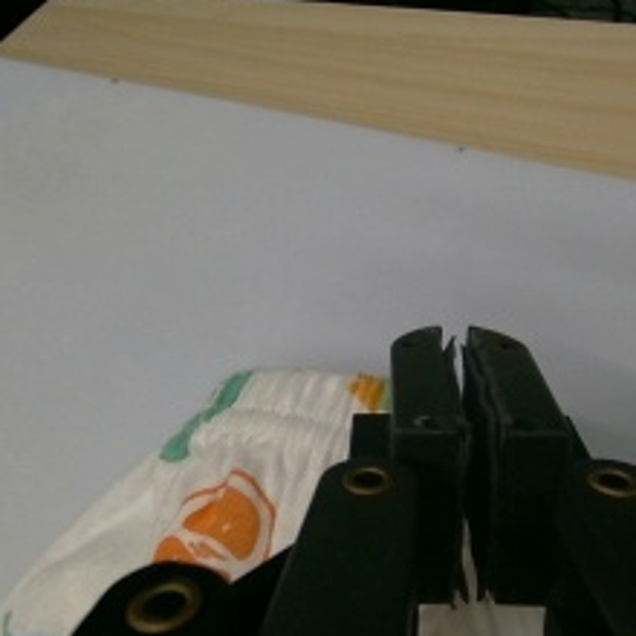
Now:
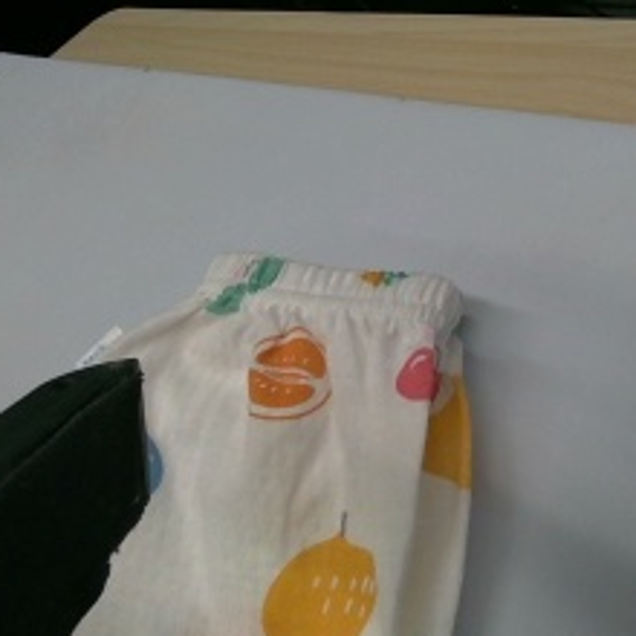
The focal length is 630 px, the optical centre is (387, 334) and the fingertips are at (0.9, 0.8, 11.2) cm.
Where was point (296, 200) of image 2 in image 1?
[324, 298]
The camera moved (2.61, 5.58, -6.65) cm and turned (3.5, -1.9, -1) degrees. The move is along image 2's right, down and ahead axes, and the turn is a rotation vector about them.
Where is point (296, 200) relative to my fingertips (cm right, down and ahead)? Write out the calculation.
Match in image 1: (324, 298)
Lens distortion: small
With the camera's turn undone = (324, 298) rotated by (-3.5, 1.9, 1) degrees = (345, 336)
Parallax in y = 336 - 200 = 136 px
Pixels from centre = 336 - 334 = 2 px
Depth = (focal length × move down - pixels from centre × move ahead) / parallax = (630 × 5.58 - 2 × (-6.65)) / 136 = (3515.4 - (-13.3)) / 136 = 3528.7 / 136 = 25.9 cm
Right of the camera = (x - centre x) × depth / focal length = (296 - 387) × 25.9 / 630 = -3.7 cm
Down from the camera = (y - centre y) × depth / focal length = (200 - 334) × 25.9 / 630 = -5.5 cm
Offset = (right, down, depth) - fingertips = (-3.7, -5.5, 25.9) - (0.9, 0.8, 11.2) = (-4.6, -6.3, 14.7) cm
Between the fingers? no
